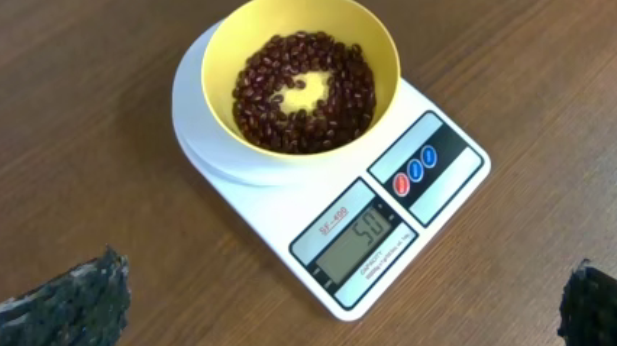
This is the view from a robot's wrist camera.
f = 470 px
Along where the gripper points, the separation between its tips and the scale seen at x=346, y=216 is 0.181 metres.
The arm's lateral step to align the jaws with the pale yellow round bowl seen at x=286, y=12 is 0.045 metres to the left.
Projected onto the approach axis, the distance from the fingertips to the pale yellow round bowl seen at x=286, y=12 comes to 0.252 metres.
Measured sideways from the fingers, the position of the scale is 0.003 metres to the left.
